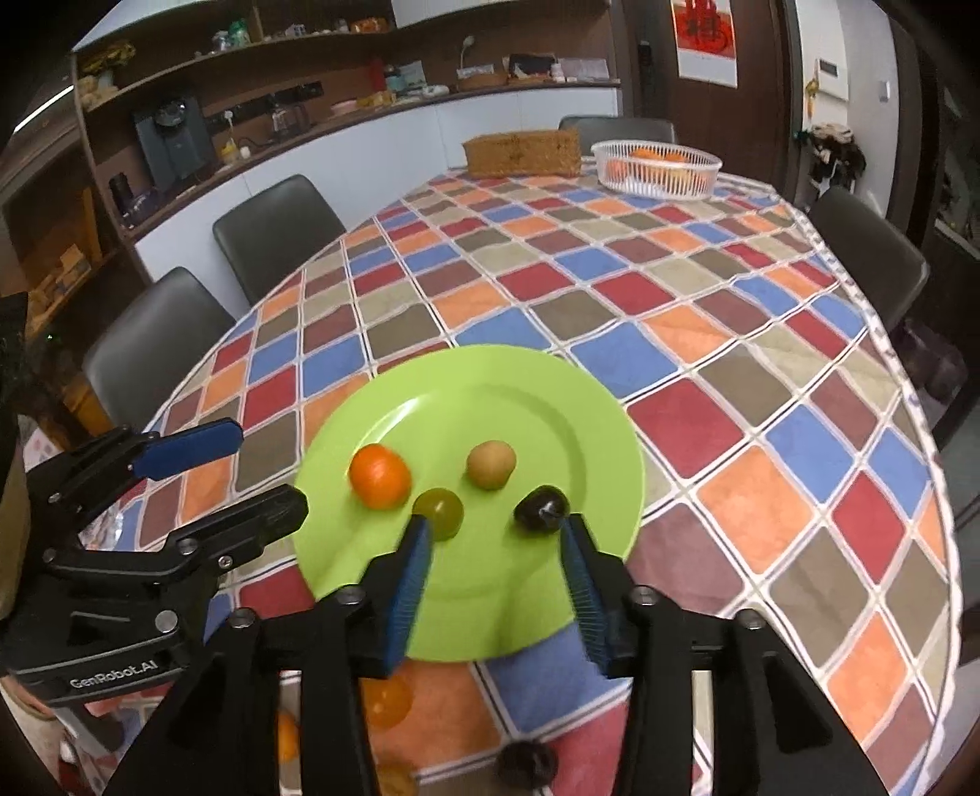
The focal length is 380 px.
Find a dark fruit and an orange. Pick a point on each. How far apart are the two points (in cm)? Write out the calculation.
Dark fruit: at (542, 509), depth: about 18.7 cm
Orange: at (379, 476), depth: about 20.4 cm
Difference across the image: about 9.0 cm
Depth difference = 20.4 - 18.7 = 1.7 cm
Straight-line distance = sqrt(difference across the image^2 + depth difference^2) = sqrt(9.0^2 + 1.7^2) = 9.2 cm
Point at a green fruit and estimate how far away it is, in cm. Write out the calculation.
Location: (440, 507)
Edges: (425, 492), (457, 532)
Size in pixels = sqrt((457 - 425)^2 + (532 - 492)^2) = 51 px
Actual size: about 2.8 cm
Distance = focal length * actual size / size in pixels = 380 * 2.8 / 51 = 20.9 cm
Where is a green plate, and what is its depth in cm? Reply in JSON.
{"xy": [495, 595], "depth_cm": 17.6}
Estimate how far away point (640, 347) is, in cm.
29.3
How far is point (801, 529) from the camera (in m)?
0.171
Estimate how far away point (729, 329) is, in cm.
29.4
